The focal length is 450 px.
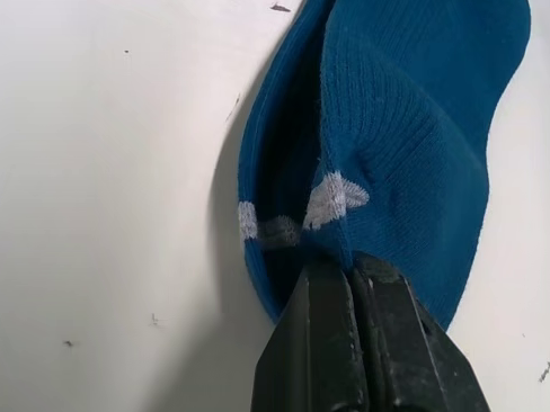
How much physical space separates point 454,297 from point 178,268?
0.260ft

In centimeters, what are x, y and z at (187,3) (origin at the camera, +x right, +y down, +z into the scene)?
(-2.6, -6.0, 13.7)

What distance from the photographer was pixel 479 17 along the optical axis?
0.181m

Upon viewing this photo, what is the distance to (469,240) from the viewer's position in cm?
13.3

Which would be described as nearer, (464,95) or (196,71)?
(196,71)

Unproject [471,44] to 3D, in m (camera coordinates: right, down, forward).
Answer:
(0.078, -0.065, 0.175)

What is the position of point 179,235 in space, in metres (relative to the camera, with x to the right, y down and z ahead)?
(-0.022, 0.007, 0.107)

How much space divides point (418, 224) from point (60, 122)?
92mm

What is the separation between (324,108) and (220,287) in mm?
48

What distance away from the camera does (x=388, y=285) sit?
0.238ft

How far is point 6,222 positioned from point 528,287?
157mm

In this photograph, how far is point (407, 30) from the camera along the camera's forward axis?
0.156 m

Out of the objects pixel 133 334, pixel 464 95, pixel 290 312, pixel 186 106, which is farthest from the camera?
pixel 464 95

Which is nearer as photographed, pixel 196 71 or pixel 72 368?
pixel 72 368

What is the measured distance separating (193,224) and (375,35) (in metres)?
0.086

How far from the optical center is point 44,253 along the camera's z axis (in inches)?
3.79

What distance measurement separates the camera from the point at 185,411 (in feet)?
0.304

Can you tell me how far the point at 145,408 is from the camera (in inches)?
3.57

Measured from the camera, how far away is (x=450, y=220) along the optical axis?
0.403 feet

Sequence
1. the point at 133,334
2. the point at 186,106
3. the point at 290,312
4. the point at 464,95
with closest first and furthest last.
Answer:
the point at 290,312
the point at 133,334
the point at 186,106
the point at 464,95

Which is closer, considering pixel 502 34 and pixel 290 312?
pixel 290 312

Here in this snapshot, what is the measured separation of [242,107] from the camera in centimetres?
12.8

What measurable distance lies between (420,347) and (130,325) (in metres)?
0.062
